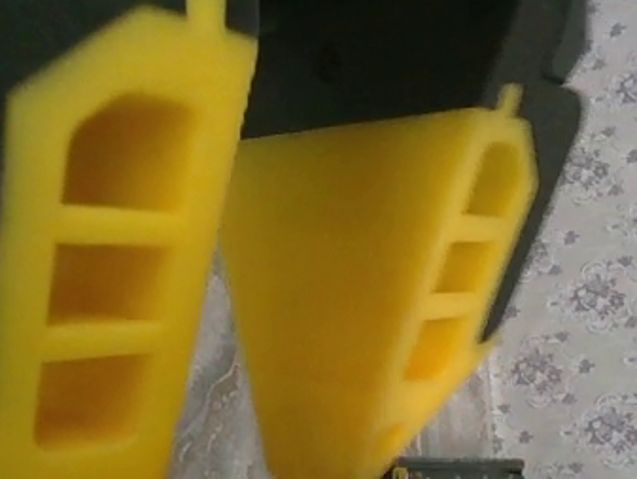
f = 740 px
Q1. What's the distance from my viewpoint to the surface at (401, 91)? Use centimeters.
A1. 9.8

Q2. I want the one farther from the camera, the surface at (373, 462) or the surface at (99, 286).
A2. surface at (373, 462)

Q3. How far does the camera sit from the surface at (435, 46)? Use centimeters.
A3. 9.5

